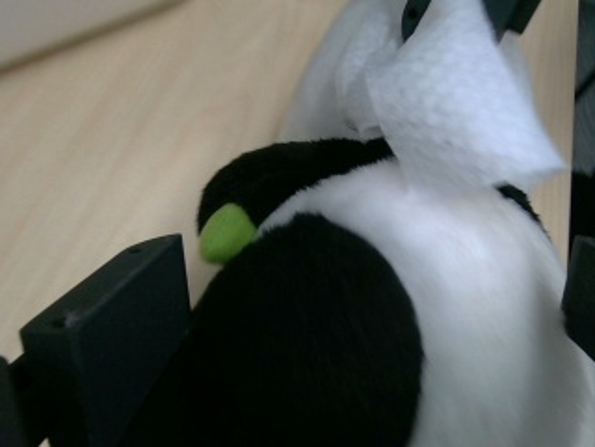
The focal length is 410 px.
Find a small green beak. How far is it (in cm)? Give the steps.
Position in the image: (225, 231)
Edge pixels: (202, 258), (246, 213)
Span in pixels = √((246 - 202)² + (258 - 213)²) = 63 px
Real span ≈ 1.8 cm
Depth = focal length · real span / span in pixels = 410 · 1.8 / 63 = 11.7 cm
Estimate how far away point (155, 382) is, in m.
0.077
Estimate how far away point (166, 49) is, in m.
0.285
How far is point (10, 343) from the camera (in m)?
0.207
